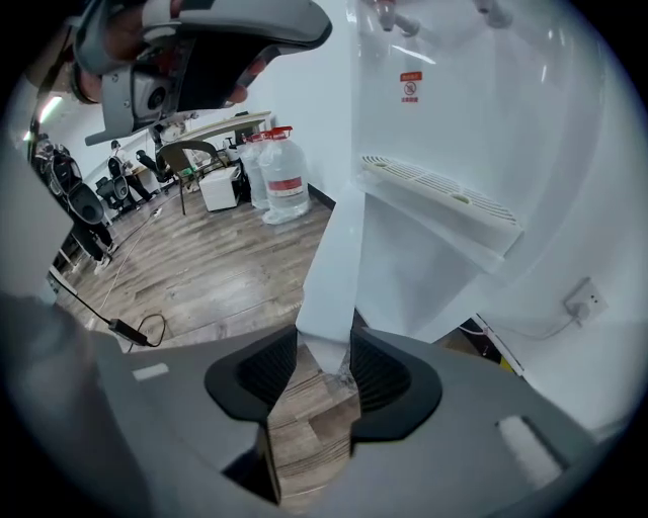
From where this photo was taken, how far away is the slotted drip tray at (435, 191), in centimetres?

12.8 cm

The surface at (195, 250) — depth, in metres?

0.789 m

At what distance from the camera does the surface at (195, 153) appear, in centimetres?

107.8 cm

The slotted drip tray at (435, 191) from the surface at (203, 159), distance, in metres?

1.863 m

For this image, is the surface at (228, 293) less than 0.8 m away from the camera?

yes

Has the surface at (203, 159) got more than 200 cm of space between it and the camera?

no

